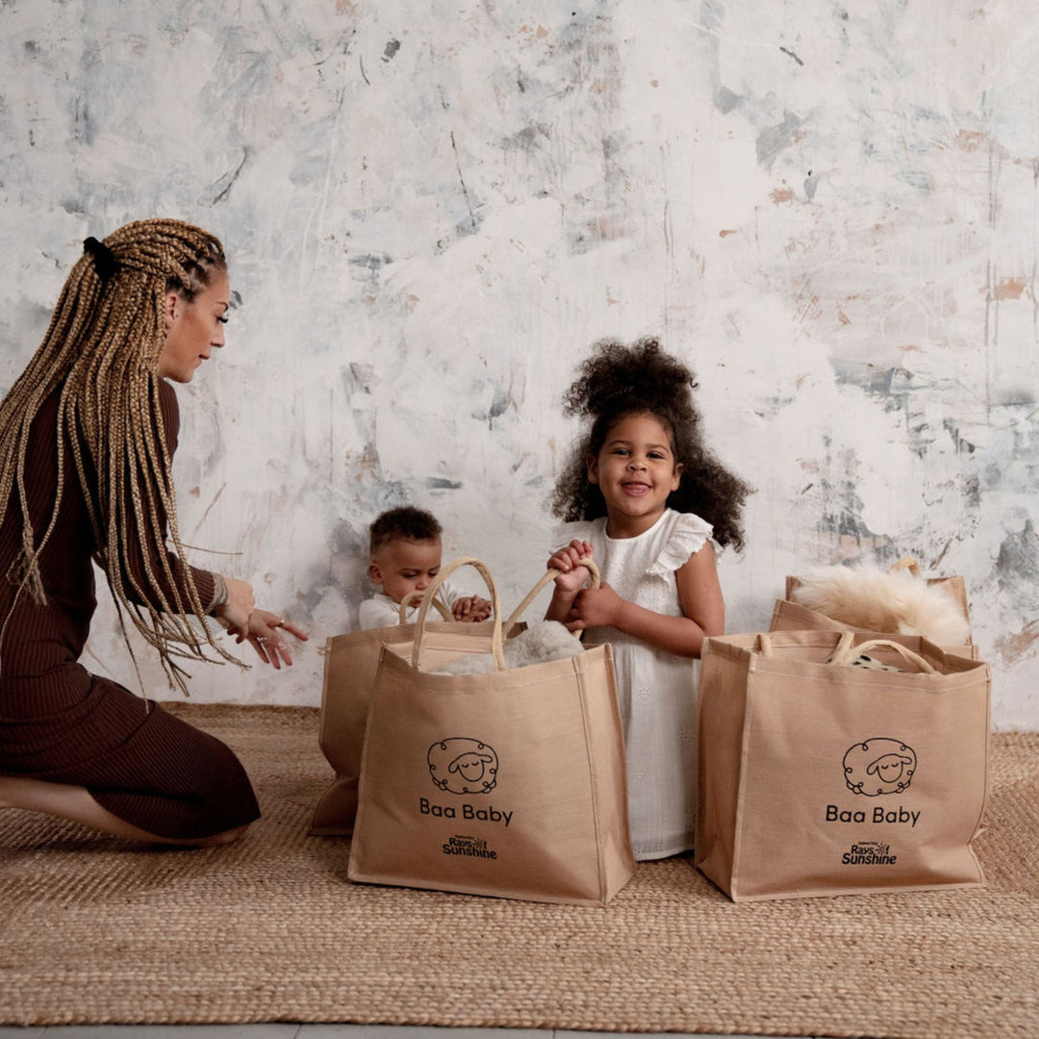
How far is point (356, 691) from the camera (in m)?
1.68
